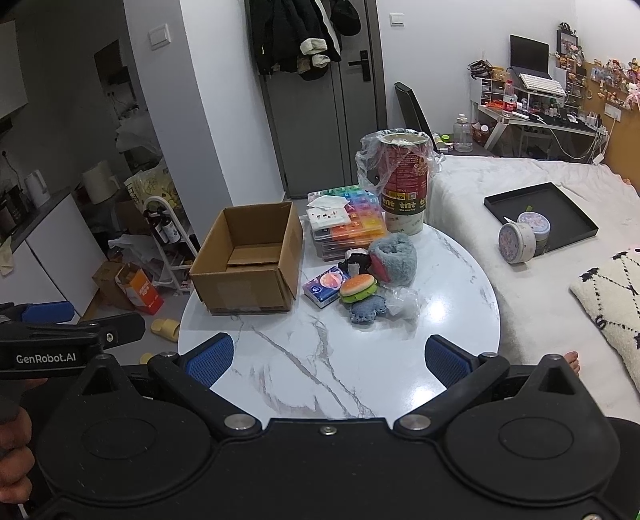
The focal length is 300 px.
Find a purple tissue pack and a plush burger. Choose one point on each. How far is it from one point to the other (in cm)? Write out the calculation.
Purple tissue pack: at (322, 290), depth ~ 48.9 cm
Plush burger: at (358, 287), depth ~ 45.8 cm
Difference across the image ~ 5.7 cm
Depth difference = 48.9 - 45.8 = 3.1 cm
Distance = sqrt(difference across the image**2 + depth difference**2) = sqrt(5.7**2 + 3.1**2) = 6.5 cm
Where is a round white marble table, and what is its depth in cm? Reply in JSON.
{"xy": [340, 360], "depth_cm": 41.1}
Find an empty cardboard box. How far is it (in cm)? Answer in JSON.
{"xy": [248, 260], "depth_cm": 59.4}
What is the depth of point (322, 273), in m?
0.556
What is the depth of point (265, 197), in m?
1.734
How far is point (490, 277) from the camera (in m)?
0.820
